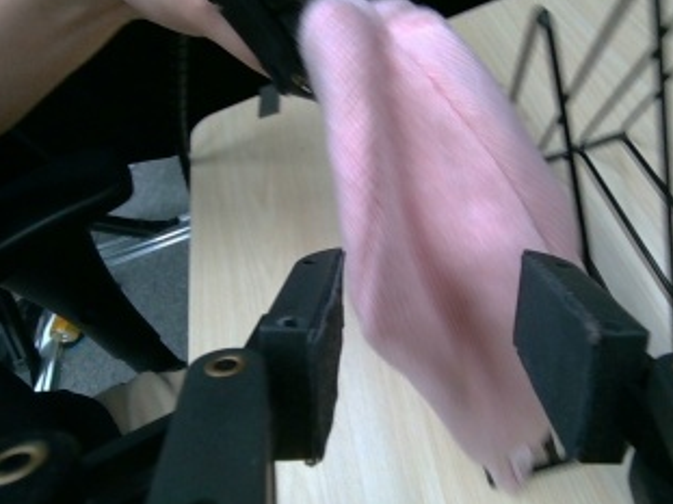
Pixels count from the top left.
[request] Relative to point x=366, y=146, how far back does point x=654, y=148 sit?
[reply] 167 mm, approximately.
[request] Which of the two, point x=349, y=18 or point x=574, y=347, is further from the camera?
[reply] Looks like point x=349, y=18.
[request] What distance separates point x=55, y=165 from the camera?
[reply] About 456 mm from the camera.
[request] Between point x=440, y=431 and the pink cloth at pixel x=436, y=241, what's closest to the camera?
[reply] Pretty sure it's the pink cloth at pixel x=436, y=241.
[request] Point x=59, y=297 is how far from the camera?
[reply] It's about 502 mm away.
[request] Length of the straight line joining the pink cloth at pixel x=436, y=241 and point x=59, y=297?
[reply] That's roughly 480 mm.
